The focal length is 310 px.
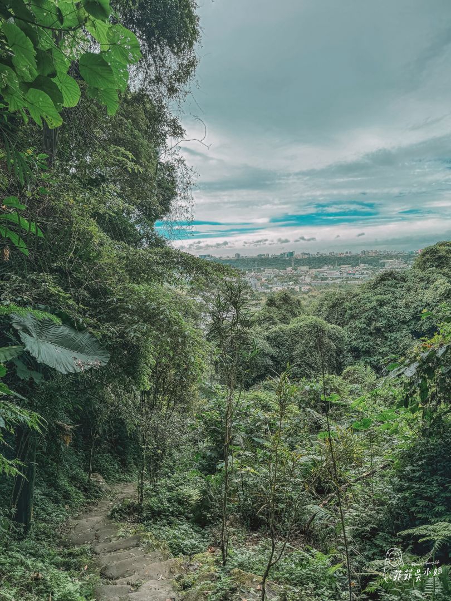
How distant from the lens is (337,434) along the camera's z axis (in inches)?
143

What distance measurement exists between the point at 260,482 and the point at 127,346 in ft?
7.48

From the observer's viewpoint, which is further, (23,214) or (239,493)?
(239,493)

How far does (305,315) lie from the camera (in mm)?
14742

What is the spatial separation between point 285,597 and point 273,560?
0.60m

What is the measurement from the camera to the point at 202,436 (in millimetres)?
4594

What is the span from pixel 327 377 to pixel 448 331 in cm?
502

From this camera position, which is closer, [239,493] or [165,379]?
[239,493]

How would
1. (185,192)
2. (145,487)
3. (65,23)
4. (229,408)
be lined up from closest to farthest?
(65,23), (229,408), (145,487), (185,192)

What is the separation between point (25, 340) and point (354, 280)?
19095 millimetres

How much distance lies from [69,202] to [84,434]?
5.36 metres

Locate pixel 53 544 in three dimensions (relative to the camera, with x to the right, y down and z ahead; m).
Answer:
(-1.90, 2.70, 3.39)

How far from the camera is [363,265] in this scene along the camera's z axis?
21.6m

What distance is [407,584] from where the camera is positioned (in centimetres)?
192

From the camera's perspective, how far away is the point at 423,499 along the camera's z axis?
8.75 ft

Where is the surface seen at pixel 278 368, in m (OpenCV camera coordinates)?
(2.29, 2.91, 13.16)

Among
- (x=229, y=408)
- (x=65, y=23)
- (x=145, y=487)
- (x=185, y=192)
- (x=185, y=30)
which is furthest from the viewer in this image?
(x=185, y=192)

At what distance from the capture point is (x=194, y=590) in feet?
7.36

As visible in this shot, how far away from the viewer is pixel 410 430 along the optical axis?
351 centimetres

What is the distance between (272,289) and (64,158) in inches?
522

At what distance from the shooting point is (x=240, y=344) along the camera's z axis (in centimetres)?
276

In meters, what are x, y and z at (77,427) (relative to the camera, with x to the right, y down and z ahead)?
(-3.01, 2.59, 6.22)

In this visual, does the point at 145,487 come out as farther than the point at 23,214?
Yes
